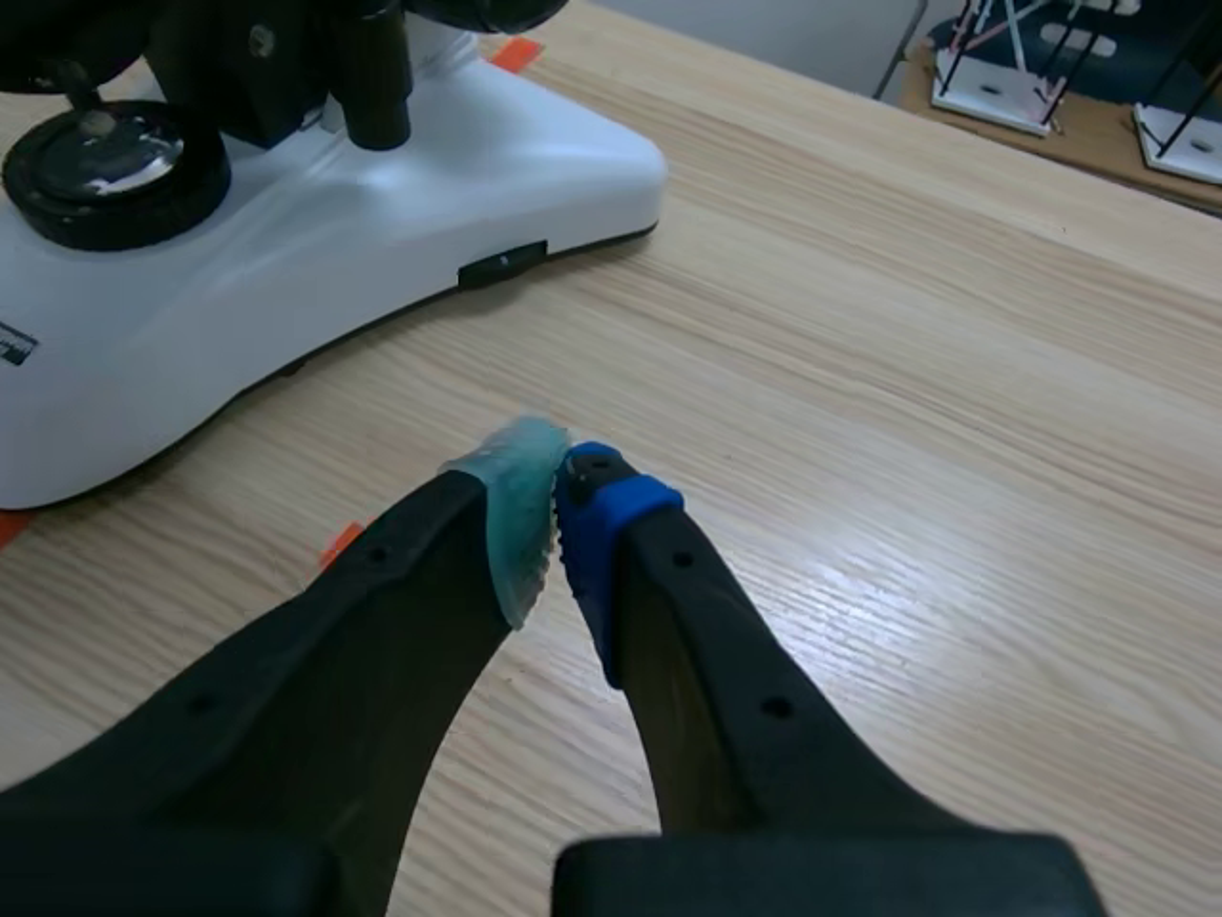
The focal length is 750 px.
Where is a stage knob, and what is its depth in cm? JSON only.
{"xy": [379, 85], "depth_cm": 23.4}
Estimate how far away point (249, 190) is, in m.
0.257
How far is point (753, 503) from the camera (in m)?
0.292
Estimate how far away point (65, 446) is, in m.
0.238
